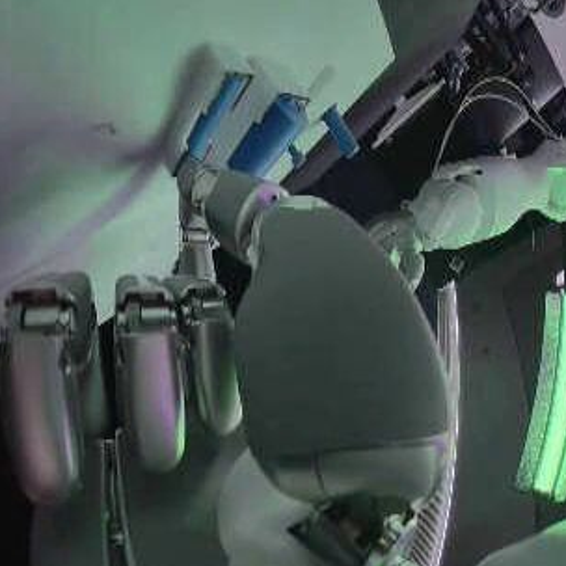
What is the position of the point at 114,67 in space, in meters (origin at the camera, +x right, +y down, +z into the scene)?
(-0.050, -0.053, 0.052)

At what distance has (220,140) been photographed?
4.54 inches

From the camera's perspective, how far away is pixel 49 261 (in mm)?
94

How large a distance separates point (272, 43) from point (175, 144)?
0.063m

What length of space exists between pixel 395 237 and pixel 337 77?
9.96 inches

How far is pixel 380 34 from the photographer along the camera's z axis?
160 millimetres

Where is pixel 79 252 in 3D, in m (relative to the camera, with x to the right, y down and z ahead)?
(-0.117, -0.012, 0.112)

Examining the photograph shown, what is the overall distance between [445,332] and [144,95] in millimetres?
3333

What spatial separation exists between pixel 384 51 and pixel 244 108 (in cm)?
19.6

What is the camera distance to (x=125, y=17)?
0.042 metres

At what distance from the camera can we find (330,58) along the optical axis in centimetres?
14.5

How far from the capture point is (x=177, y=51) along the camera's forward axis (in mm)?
66

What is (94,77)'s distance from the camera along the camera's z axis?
0.049 metres

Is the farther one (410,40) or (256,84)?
(410,40)

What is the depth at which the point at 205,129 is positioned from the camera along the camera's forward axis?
3.76 inches

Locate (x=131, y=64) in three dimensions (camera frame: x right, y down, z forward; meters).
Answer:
(-0.047, -0.056, 0.056)

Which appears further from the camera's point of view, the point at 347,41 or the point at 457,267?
the point at 457,267

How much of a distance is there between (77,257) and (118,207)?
0.127ft

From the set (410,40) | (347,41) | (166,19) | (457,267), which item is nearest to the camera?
(166,19)

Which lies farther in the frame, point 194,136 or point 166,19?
point 194,136

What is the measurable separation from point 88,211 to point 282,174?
0.271 metres

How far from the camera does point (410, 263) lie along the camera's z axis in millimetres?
366

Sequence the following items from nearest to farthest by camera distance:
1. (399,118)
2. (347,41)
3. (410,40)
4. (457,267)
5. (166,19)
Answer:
(166,19) < (347,41) < (410,40) < (399,118) < (457,267)
